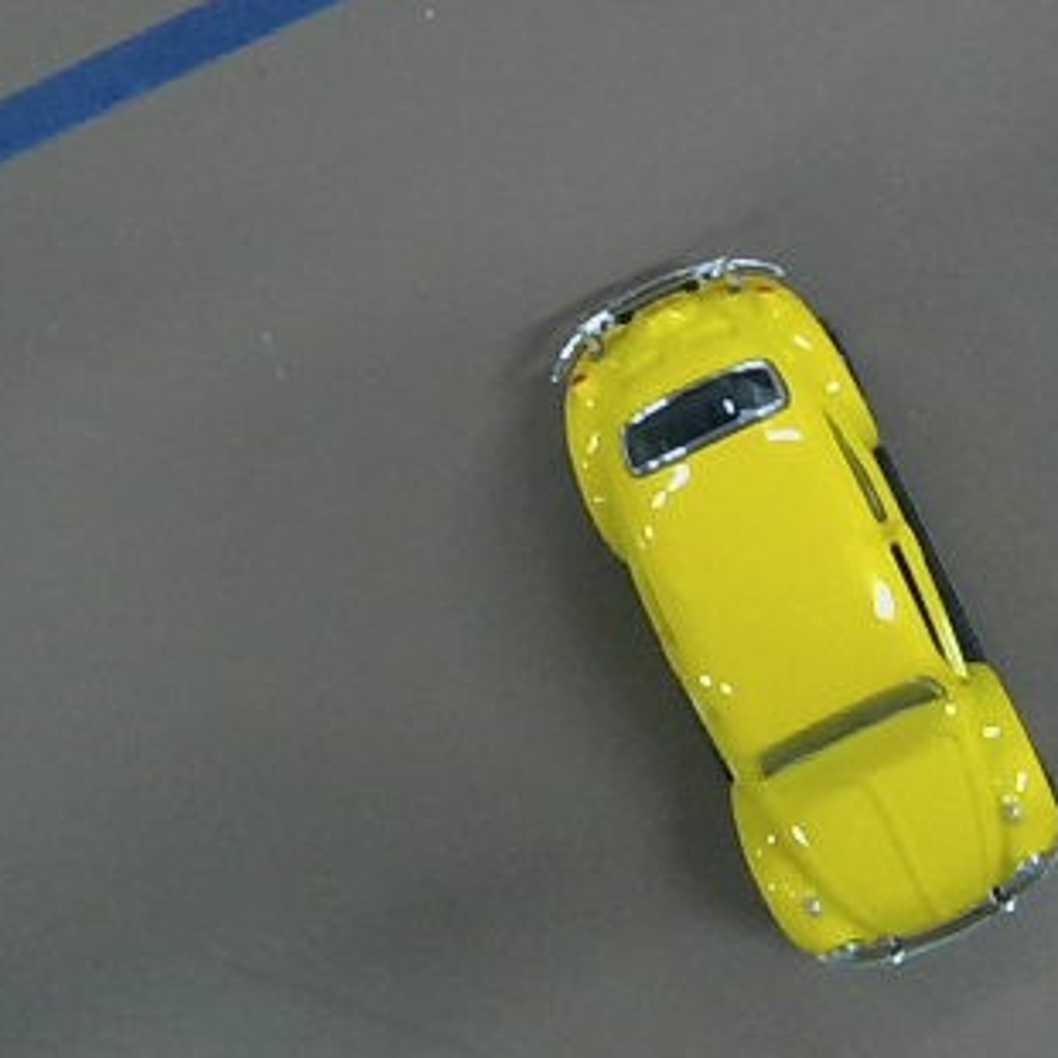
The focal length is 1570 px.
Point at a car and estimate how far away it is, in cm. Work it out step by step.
Location: (892, 796)
Edge pixels: (673, 669), (932, 546)
Apparent size = √((932 - 673)² + (669 - 546)²) = 287 px
Real size ≈ 3.9 cm
Distance = focal length · real size / apparent size = 1570 · 3.9 / 287 = 21.3 cm
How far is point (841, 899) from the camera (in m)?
0.215
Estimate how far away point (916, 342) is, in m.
0.248
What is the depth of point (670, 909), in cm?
24.4
